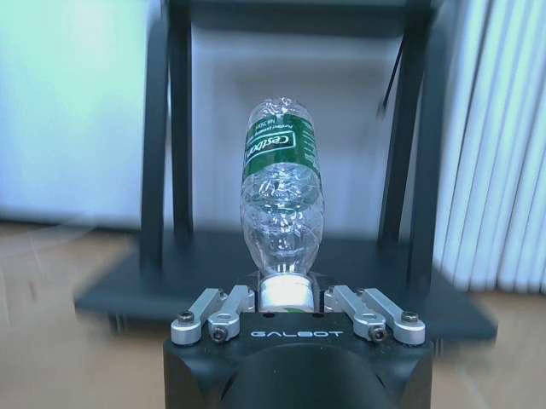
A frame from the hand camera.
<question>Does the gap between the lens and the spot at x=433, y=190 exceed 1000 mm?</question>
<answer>no</answer>
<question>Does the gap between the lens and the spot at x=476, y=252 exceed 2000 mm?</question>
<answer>no</answer>
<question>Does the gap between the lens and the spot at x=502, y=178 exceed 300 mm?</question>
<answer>yes</answer>
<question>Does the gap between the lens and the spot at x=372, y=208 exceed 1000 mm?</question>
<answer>no</answer>
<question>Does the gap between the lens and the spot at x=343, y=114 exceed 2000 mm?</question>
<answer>no</answer>
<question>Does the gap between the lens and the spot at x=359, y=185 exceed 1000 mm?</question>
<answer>no</answer>
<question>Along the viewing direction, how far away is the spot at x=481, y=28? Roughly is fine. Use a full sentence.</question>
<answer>The spot at x=481, y=28 has a depth from the camera of 633 mm.</answer>
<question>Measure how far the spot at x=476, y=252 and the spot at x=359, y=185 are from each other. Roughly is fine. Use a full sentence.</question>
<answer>The spot at x=476, y=252 and the spot at x=359, y=185 are 303 mm apart.</answer>
